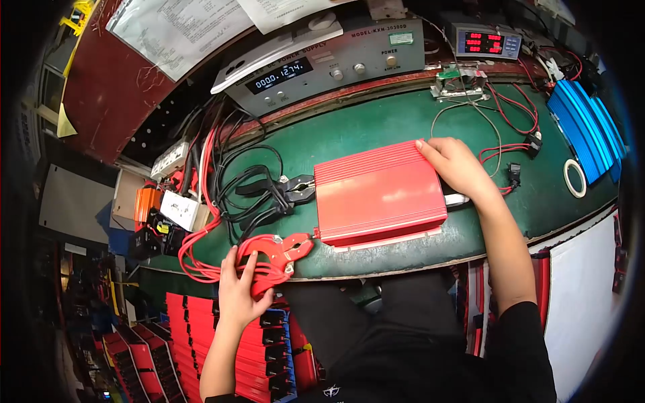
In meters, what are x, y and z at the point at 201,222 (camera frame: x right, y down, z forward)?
(-0.331, 0.051, 0.516)

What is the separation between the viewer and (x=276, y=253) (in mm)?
398

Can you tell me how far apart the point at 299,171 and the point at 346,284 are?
646 millimetres

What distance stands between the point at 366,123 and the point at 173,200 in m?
0.61

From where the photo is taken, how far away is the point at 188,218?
19.37 inches

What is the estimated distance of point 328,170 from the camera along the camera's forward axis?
0.36 m

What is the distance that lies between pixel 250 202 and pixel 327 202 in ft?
1.04

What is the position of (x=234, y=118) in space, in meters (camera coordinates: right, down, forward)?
(-0.244, -0.249, 0.526)

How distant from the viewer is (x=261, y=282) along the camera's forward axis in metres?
0.40

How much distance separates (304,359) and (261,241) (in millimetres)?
685

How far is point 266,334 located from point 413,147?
670 mm

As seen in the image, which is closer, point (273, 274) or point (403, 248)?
point (403, 248)

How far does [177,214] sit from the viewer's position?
520 millimetres

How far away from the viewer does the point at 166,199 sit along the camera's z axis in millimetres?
574

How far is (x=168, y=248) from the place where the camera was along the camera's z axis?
1.589 ft

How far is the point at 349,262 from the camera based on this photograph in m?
0.37

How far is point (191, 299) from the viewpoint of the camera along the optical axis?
691 mm

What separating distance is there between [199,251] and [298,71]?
21.96 inches

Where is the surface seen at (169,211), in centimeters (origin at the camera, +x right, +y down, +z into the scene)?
(-48.8, 2.2, 54.8)
